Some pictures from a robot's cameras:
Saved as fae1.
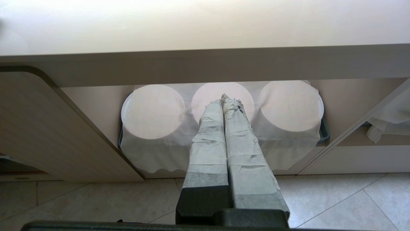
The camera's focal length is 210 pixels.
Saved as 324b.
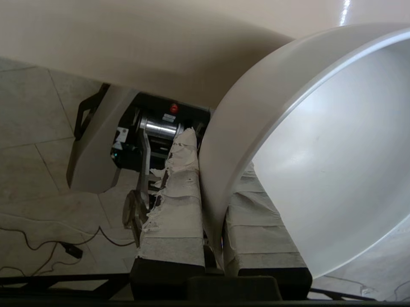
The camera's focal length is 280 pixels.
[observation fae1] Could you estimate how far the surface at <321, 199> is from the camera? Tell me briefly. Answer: From the lens, the surface at <321, 199> is about 1084 millimeters away.
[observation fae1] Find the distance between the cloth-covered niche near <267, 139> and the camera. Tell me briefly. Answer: The estimated depth of the cloth-covered niche near <267, 139> from the camera is 761 millimeters.
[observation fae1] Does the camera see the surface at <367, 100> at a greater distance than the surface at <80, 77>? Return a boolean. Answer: true
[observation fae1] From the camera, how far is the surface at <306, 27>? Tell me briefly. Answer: The distance from the camera to the surface at <306, 27> is 393 millimeters.
